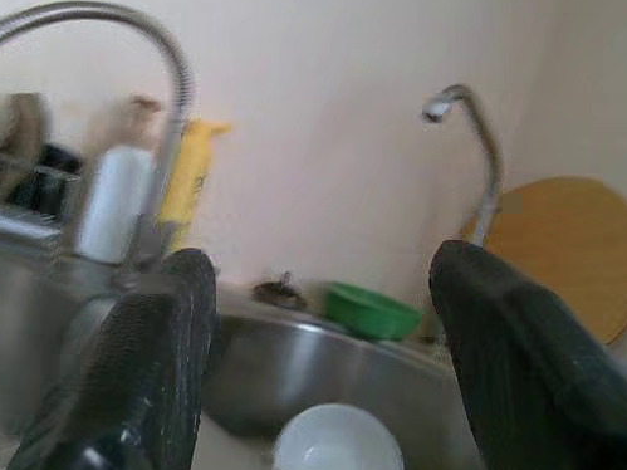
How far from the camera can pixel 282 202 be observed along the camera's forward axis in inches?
26.38

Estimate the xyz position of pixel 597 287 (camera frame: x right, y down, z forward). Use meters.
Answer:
(0.325, 0.059, 0.605)

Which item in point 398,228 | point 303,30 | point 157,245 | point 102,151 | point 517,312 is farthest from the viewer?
point 398,228

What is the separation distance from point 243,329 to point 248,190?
183 millimetres

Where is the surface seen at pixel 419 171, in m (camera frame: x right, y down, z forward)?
(0.154, -0.094, 0.757)

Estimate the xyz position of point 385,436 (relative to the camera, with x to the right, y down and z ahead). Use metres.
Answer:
(0.077, 0.217, 0.557)

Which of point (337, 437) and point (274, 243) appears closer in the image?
point (337, 437)

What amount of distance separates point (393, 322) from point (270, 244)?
0.186 metres

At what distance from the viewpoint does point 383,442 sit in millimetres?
552

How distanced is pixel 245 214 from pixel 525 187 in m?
0.411

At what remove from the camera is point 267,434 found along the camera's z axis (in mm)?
565

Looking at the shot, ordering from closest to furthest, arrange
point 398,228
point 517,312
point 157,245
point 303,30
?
point 517,312 < point 157,245 < point 303,30 < point 398,228

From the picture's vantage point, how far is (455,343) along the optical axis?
0.093m

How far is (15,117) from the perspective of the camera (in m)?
0.472

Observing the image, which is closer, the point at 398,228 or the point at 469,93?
the point at 469,93

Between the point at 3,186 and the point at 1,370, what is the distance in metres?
0.175

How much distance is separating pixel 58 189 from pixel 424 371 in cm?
44.7

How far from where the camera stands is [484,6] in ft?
2.606

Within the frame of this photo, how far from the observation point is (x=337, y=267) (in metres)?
0.723

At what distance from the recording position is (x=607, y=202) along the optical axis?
0.649 m

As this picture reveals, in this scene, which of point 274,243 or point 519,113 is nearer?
point 274,243

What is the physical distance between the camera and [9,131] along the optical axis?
48.2cm

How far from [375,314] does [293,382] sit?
12.8 cm
